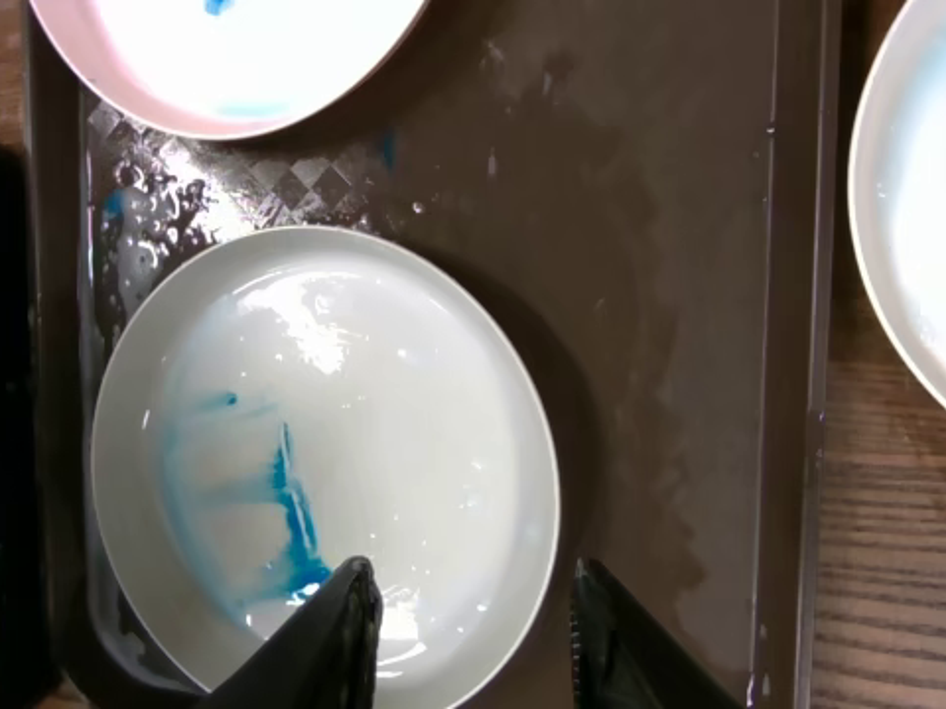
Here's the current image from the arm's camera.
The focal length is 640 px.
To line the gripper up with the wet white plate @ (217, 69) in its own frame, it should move 10 cm to the left and 7 cm up.
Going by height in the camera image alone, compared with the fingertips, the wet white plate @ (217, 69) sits higher.
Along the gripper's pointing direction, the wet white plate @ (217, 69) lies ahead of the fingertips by 20 cm.
